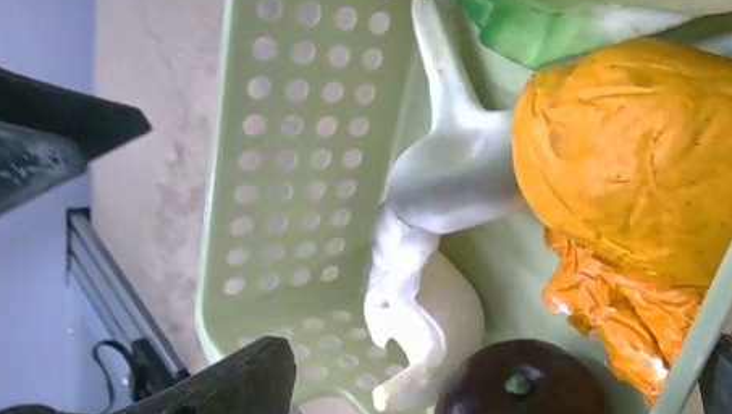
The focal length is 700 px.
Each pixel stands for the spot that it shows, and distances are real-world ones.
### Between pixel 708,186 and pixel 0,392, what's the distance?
The distance is about 841 millimeters.

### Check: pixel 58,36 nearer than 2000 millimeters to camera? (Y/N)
Y

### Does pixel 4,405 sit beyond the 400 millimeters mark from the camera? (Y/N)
Y

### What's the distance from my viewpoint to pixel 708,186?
Depth: 153 millimeters.

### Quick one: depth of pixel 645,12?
Depth: 175 millimeters.

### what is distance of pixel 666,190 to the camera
Maybe 157 millimeters.

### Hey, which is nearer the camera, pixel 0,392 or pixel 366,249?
Pretty sure it's pixel 366,249.

